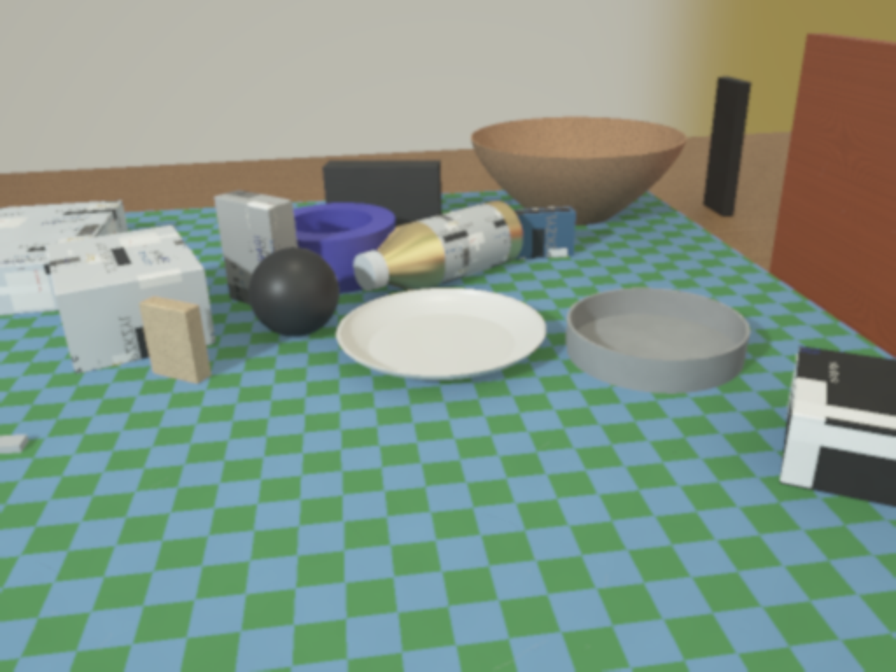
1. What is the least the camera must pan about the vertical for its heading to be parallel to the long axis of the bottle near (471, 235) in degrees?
50°
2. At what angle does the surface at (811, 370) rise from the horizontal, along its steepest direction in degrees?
0°
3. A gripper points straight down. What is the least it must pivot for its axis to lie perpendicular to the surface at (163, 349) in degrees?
90°
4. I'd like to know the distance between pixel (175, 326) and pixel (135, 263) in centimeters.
8.9 cm
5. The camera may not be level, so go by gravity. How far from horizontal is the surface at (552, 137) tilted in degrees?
60°
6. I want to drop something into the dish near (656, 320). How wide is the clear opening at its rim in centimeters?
11.9 cm
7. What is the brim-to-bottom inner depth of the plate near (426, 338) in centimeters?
1.3 cm
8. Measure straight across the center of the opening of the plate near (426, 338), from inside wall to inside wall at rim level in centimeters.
14.5 cm
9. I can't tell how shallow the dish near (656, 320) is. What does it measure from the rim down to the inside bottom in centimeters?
2.1 cm
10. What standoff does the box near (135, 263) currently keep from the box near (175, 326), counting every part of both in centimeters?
1.9 cm
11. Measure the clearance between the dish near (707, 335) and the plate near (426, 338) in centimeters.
1.5 cm
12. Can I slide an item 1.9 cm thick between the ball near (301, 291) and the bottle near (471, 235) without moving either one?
yes
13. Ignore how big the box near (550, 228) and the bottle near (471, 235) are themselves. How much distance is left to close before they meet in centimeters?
0.9 cm
